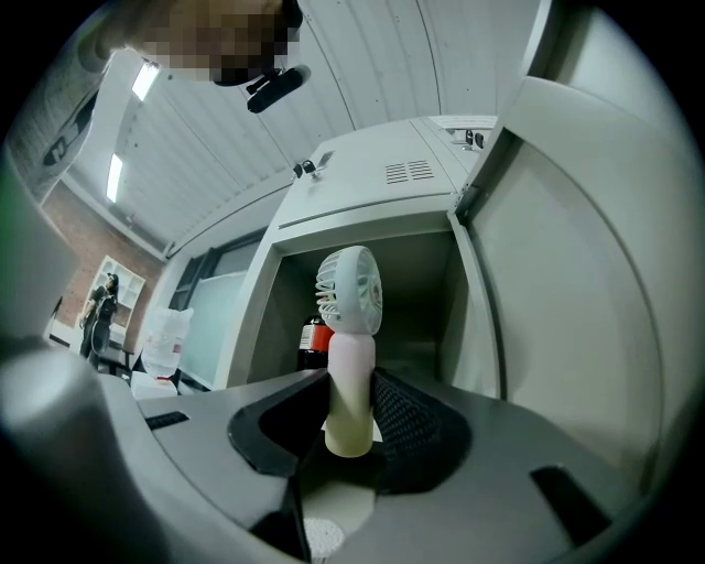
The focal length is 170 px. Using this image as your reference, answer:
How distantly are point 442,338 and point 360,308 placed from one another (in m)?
0.346

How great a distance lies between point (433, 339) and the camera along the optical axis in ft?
1.501

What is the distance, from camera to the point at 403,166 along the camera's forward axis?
0.732ft

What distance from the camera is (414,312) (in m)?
0.507

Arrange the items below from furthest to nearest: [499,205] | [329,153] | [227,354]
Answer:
[329,153] > [227,354] > [499,205]

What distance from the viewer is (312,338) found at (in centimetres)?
20.3

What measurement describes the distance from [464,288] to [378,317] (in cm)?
15.9

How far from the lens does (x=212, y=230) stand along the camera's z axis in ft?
6.598

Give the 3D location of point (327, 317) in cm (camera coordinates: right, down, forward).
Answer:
(-1.7, 2.2, 10.8)

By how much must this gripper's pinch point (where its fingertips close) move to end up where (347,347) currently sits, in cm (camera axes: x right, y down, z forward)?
(0.3, -1.3, -0.4)

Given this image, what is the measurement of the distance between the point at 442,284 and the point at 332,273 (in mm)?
319

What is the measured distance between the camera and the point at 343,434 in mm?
88

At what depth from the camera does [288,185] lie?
1489 millimetres

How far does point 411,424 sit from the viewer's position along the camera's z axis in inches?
2.36

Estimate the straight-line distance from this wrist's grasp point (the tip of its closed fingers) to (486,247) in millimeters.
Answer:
149

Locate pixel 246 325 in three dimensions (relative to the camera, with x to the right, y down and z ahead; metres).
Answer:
(-0.134, 0.051, 0.185)

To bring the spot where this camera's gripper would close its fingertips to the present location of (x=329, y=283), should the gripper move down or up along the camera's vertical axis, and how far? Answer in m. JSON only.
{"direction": "up", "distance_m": 0.054}

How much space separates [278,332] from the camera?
0.894 feet

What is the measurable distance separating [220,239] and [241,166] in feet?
4.183

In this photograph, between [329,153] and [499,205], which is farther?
[329,153]

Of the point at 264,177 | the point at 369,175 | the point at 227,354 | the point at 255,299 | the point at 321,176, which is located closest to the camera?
the point at 227,354

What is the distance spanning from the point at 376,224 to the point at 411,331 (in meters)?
0.399

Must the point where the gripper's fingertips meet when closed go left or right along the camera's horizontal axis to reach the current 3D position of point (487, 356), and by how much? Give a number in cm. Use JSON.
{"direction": "right", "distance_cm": 9.8}

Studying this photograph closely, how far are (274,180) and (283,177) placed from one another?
5.56 inches

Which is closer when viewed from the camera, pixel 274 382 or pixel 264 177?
pixel 274 382

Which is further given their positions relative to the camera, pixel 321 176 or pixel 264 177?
pixel 264 177

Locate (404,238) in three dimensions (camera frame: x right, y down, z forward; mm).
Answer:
(76, -68, 234)
